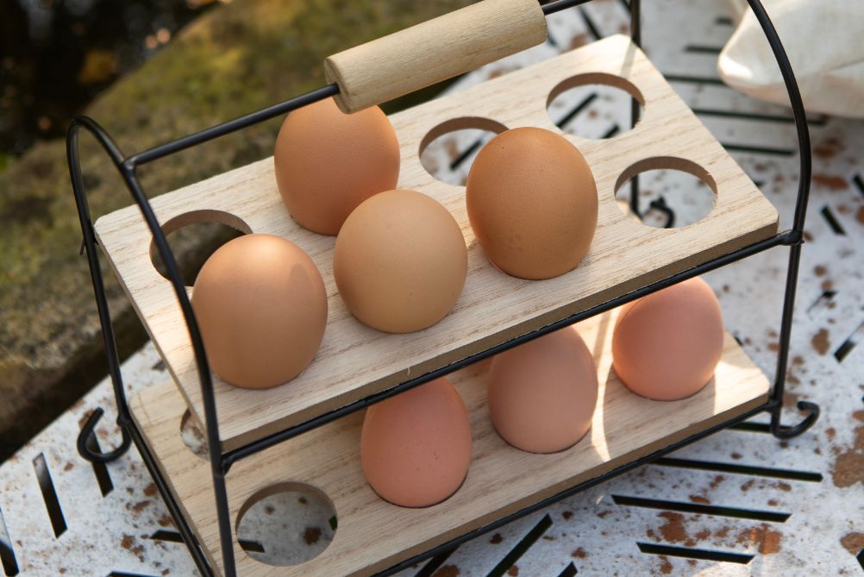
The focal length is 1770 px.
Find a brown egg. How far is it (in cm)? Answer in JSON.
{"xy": [259, 310], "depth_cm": 51.6}
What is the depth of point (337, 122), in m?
0.55
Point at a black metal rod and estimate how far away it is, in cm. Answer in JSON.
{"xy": [499, 349], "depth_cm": 54.3}
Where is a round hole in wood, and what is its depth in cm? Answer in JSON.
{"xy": [667, 191], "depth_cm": 73.1}
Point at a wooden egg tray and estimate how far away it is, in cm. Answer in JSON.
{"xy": [484, 290], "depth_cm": 54.9}
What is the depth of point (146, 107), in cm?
80.3
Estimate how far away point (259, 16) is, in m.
0.85
